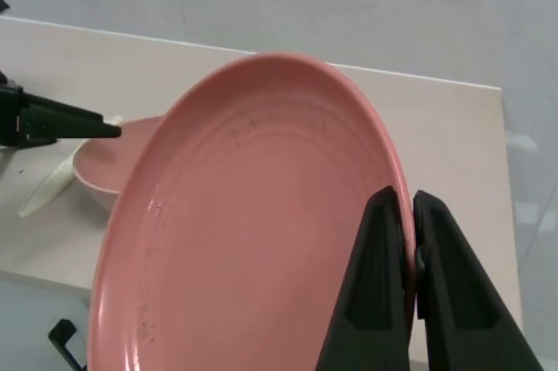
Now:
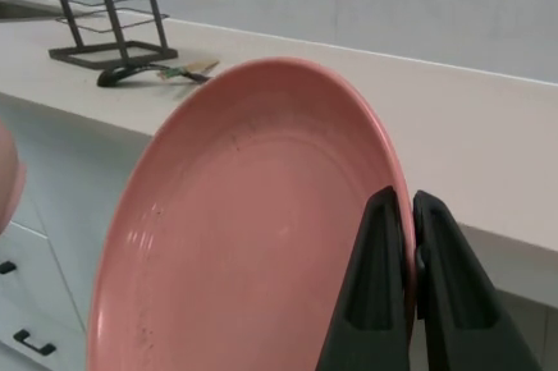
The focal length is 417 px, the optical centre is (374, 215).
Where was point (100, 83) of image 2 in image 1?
out of view
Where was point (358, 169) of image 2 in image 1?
moved
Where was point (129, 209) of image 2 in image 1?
moved
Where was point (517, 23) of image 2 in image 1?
[369, 9]
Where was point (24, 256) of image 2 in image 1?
out of view
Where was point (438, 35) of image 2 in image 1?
[290, 23]
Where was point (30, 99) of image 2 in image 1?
out of view
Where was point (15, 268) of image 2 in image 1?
out of view
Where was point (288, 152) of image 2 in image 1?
moved
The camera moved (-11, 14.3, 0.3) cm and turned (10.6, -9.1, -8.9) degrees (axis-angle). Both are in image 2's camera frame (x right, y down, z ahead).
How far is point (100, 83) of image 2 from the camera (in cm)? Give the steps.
In image 1: out of view, so can't triangulate
Estimated depth ~ 53.7 cm
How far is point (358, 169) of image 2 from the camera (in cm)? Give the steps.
In image 1: it moved, so can't triangulate
Estimated depth ~ 13.9 cm
